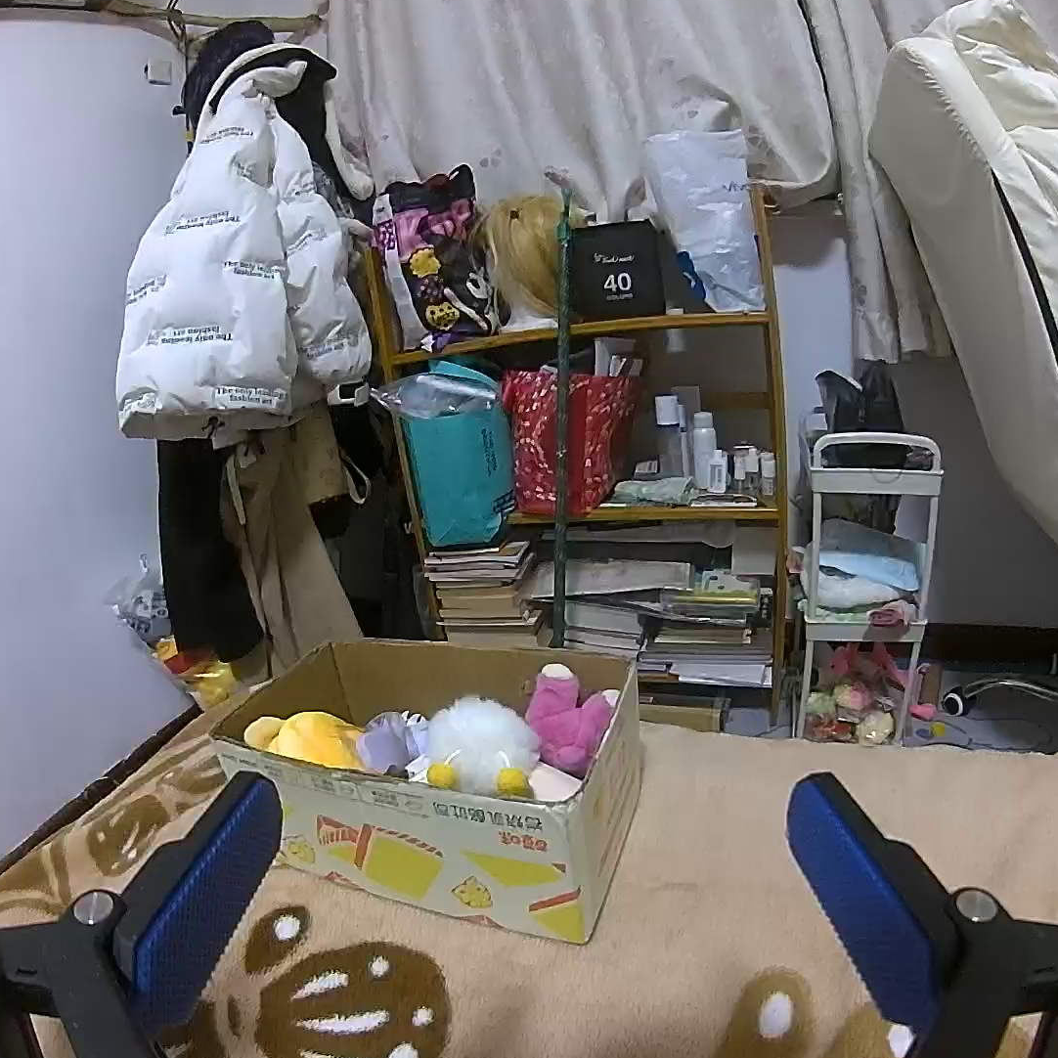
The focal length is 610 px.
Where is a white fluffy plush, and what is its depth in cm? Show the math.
Location: (480, 737)
Opposite edges: (456, 770), (514, 712)
Apparent size = √((514 - 456)² + (770 - 712)²) = 82 px
Actual size ≈ 4.4 cm
Depth = focal length · actual size / apparent size = 610 · 4.4 / 82 = 32.7 cm
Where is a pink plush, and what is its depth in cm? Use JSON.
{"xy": [573, 732], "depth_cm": 36.0}
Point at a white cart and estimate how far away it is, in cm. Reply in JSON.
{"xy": [828, 481], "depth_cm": 74.2}
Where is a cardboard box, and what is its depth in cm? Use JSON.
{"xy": [491, 860], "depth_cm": 28.8}
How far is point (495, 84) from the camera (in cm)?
88.7
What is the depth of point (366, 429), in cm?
122.6
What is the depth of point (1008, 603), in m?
1.071
